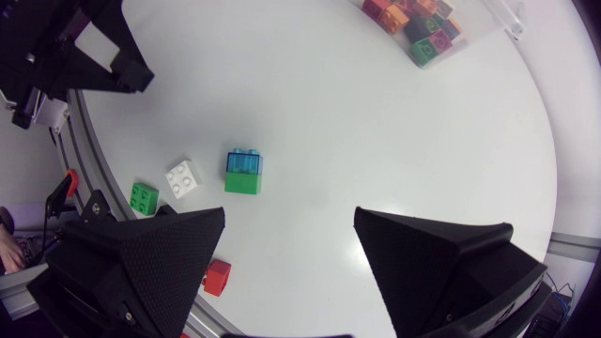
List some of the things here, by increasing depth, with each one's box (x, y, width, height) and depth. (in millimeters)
white toy brick: [437, 0, 18, 20]; 134 mm
green toy brick: [424, 18, 16, 15]; 167 mm
red toy brick: [429, 30, 23, 24]; 173 mm
orange toy brick: [201, 259, 30, 38]; 192 mm
green toy brick: [224, 172, 38, 22]; 198 mm
blue and green block: [224, 148, 39, 46]; 199 mm
green toy brick: [130, 183, 29, 33]; 205 mm
white toy brick: [165, 160, 37, 39]; 210 mm
green toy brick: [409, 38, 30, 28]; 211 mm
orange toy brick: [379, 6, 30, 28]; 214 mm

